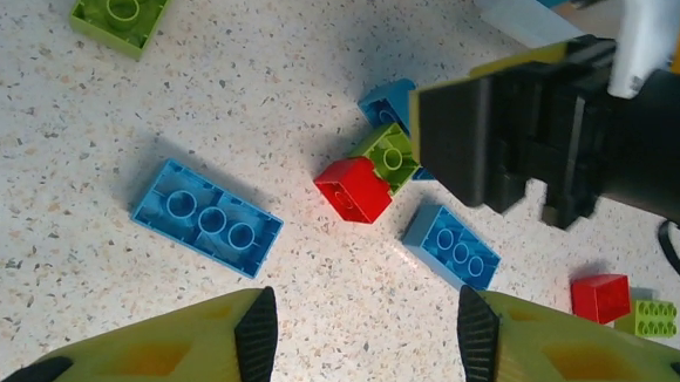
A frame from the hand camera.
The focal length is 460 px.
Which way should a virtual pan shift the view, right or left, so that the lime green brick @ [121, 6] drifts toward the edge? right
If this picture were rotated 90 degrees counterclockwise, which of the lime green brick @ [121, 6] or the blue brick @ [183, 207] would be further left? the lime green brick
